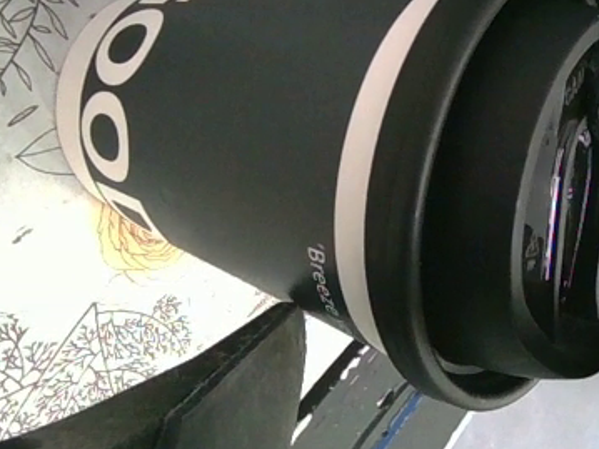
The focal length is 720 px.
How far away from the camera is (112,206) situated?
19.2 centimetres

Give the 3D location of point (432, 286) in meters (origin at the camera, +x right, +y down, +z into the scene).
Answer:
(0.021, 0.010, 0.113)

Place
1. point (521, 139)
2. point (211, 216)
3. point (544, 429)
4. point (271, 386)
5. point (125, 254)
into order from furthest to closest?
point (544, 429) > point (125, 254) > point (211, 216) > point (271, 386) > point (521, 139)

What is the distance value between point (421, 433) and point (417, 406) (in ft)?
0.065

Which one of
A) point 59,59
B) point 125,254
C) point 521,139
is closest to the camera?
point 521,139

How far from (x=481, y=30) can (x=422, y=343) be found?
50 mm

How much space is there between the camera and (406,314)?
0.365ft

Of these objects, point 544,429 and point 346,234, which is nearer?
point 346,234

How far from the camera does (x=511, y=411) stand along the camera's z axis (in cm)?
47.6

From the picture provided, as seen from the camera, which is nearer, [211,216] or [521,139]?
[521,139]

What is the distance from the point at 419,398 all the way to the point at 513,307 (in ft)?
0.880

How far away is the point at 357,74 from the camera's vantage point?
11.8 cm

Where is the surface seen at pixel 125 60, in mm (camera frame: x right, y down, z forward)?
(-36, -35, 166)

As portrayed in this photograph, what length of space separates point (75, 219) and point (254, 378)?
3.81 inches

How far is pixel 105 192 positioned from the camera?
18.5cm

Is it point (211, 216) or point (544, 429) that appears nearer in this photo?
point (211, 216)

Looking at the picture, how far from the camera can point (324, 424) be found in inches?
12.05

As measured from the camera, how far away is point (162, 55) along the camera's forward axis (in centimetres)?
15.7

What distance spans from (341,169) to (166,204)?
0.182 feet

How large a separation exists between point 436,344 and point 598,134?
0.048 metres

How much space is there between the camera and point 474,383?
12.9 centimetres

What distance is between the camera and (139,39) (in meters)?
0.167

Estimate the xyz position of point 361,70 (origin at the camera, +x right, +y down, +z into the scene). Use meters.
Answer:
(0.010, -0.025, 0.117)
